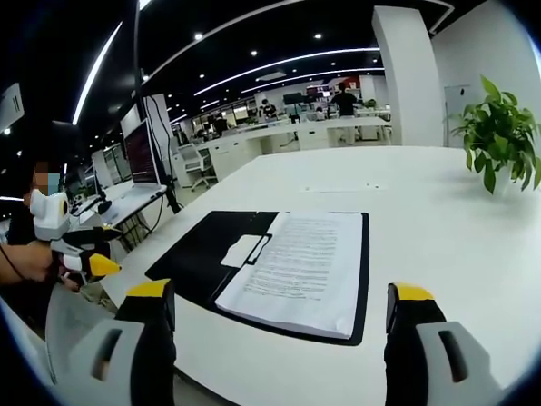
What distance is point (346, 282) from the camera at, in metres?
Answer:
0.257
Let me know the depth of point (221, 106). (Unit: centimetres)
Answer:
558.0
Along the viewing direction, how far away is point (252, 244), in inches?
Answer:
16.5
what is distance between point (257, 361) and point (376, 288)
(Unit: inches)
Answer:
7.9
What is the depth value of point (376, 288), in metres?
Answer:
0.240
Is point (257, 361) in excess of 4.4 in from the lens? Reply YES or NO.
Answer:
YES.
